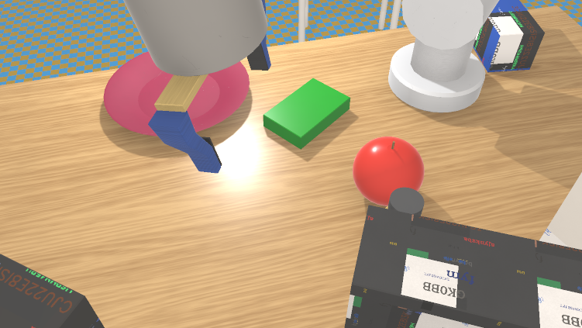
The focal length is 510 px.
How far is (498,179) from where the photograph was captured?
0.623 meters

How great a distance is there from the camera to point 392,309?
0.301 m

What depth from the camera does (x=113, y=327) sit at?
0.496 meters

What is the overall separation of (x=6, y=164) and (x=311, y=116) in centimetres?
39.9

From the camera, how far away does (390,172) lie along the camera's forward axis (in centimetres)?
54.4

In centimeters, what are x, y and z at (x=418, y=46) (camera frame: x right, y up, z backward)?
(17.2, 15.9, -68.6)

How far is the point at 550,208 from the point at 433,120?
0.184 metres

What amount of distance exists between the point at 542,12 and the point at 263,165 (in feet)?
1.926

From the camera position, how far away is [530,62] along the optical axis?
2.489ft

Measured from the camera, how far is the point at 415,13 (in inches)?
24.66

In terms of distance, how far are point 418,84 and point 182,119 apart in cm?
46.2

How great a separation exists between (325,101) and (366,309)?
41.5 centimetres

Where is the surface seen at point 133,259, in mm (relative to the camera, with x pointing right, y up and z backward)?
(-171, -103, -548)

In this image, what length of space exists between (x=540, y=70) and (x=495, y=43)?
0.308ft

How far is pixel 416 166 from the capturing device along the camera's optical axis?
1.816 feet

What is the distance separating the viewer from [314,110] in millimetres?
676

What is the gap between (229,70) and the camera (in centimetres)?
75.2

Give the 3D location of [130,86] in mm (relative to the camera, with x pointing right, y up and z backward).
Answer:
(-235, 113, -733)
